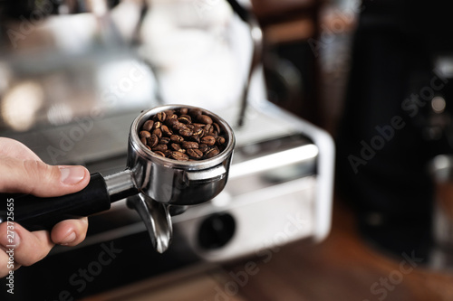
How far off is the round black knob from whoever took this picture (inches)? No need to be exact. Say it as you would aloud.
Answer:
Twenty-nine inches
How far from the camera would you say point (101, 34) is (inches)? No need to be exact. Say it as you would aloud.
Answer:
Thirty-one inches
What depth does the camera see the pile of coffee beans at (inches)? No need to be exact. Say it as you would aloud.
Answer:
Twenty-two inches
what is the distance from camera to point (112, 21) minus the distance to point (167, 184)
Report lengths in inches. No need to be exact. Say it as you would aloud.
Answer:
Ten inches
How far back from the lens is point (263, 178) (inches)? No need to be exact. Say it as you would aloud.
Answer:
Twenty-nine inches
